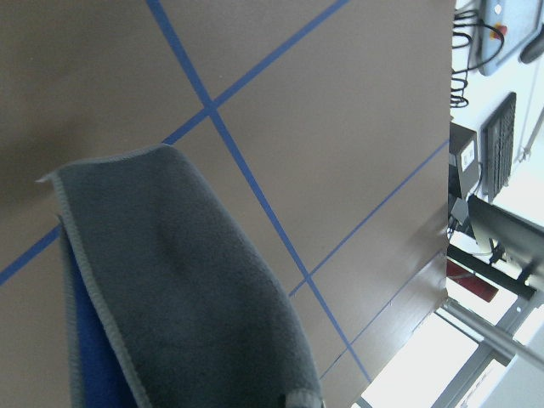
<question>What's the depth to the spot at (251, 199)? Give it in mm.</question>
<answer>515 mm</answer>
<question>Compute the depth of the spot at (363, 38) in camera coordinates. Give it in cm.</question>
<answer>52.8 cm</answer>
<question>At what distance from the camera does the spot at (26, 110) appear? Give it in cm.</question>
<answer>29.8 cm</answer>
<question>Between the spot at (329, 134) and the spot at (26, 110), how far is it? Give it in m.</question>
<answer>0.383 m</answer>
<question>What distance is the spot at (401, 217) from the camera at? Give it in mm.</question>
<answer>884 mm</answer>
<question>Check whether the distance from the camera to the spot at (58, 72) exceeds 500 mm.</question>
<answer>no</answer>
